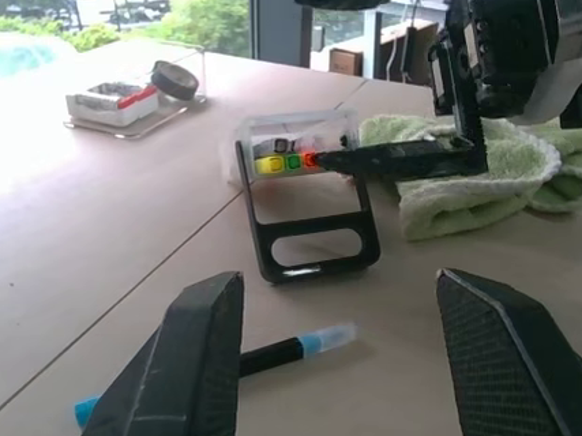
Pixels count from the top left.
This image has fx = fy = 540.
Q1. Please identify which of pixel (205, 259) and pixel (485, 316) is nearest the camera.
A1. Pixel (485, 316)

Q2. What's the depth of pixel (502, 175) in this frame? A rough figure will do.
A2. Approximately 39 cm

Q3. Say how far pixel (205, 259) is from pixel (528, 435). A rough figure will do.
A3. Approximately 29 cm

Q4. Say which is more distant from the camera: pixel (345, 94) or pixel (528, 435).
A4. Pixel (345, 94)

